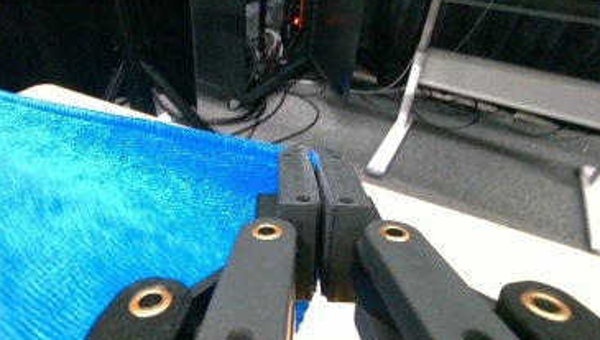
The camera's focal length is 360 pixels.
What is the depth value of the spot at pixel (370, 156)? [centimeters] 148.1
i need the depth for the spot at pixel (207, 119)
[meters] 1.620
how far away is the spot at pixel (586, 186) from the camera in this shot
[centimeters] 136.1
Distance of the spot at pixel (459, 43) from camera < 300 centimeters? yes
